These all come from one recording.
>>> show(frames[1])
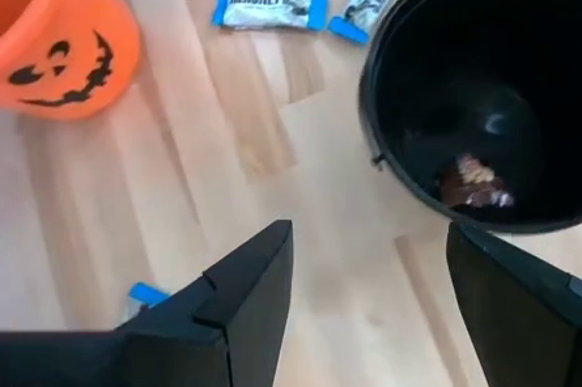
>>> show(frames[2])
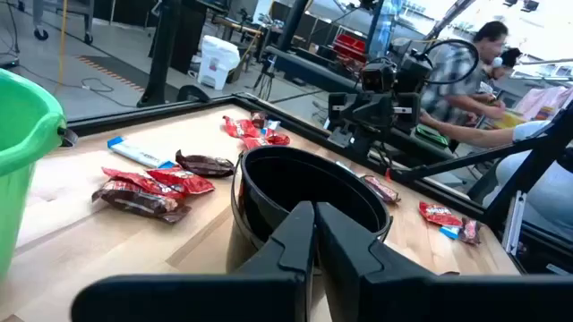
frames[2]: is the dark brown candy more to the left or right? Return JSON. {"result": "left"}
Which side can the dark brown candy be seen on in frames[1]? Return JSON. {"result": "right"}
